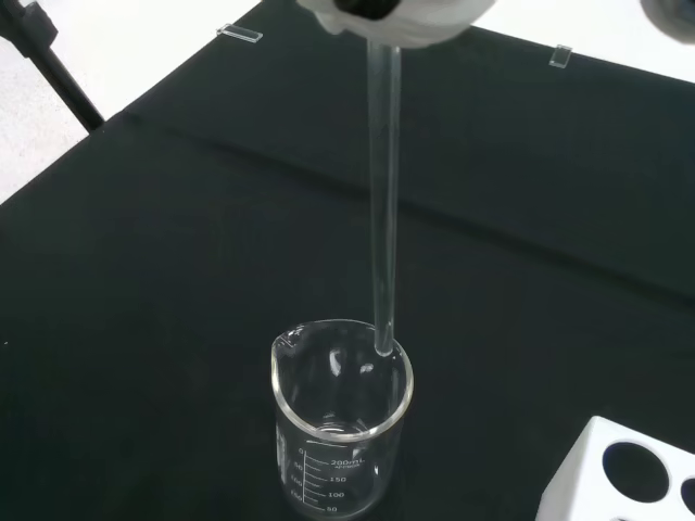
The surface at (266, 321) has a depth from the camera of 45.8cm.
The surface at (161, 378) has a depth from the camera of 42.1cm.
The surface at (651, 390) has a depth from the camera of 44.3cm.
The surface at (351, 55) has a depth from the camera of 72.2cm.
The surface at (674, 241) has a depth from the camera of 55.0cm.
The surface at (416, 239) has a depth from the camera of 52.7cm.
